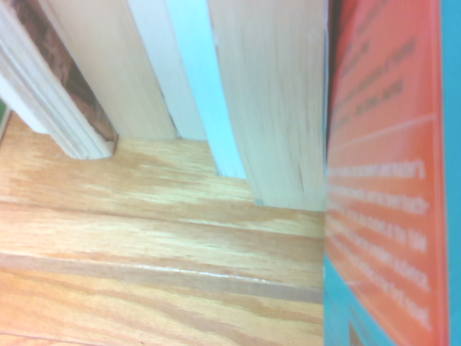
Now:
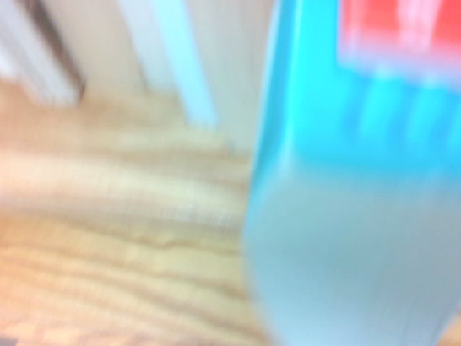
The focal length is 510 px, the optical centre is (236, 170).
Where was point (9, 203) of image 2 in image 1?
[48, 260]
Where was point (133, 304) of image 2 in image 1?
[162, 321]
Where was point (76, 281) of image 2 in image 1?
[106, 299]
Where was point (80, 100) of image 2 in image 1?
[114, 152]
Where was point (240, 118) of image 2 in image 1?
[273, 173]
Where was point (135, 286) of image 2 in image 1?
[163, 303]
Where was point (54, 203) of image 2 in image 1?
[91, 260]
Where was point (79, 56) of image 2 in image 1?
[112, 113]
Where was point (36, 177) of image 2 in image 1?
[74, 235]
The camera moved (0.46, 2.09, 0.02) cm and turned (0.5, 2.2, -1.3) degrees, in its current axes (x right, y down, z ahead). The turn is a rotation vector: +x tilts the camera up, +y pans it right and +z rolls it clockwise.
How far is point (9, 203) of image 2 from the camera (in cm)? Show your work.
In image 1: (48, 260)
Lens distortion: small
With the camera's turn undone = (48, 260) rotated by (-0.5, -2.2, 1.3) degrees = (23, 261)
Parallax in y = 261 − 203 = 58 px
Pixels from centre = 261 − 170 = 91 px
Depth = (focal length × move down − pixels from centre × move ahead) ÷ parallax = (510 × 2.09 − 91 × 0.02) ÷ 58 = (1065.9 − 1.82) ÷ 58 = 1064.08 ÷ 58 = 18.3 cm
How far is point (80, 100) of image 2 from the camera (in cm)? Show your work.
In image 1: (114, 152)
Lens distortion: small
With the camera's turn undone = (114, 152) rotated by (-0.5, -2.2, 1.3) degrees = (94, 153)
Parallax in y = 153 − 100 = 53 px
Pixels from centre = 153 − 170 = -17 px
Depth = (focal length × move down − pixels from centre × move ahead) ÷ parallax = (510 × 2.09 − (-17) × 0.02) ÷ 53 = (1065.9 − (-0.34)) ÷ 53 = 1066.24 ÷ 53 = 20.1 cm
